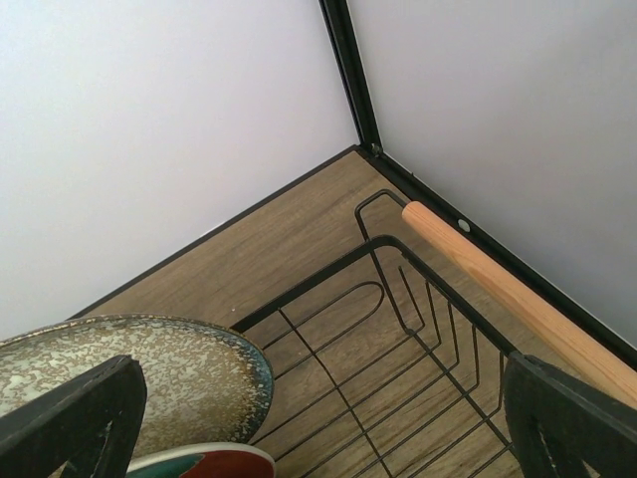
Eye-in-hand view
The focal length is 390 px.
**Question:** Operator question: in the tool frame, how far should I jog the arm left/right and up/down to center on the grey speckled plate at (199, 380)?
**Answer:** Left: 10.1 cm; down: 17.2 cm.

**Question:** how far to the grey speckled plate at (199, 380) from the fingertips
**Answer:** 26.2 cm.

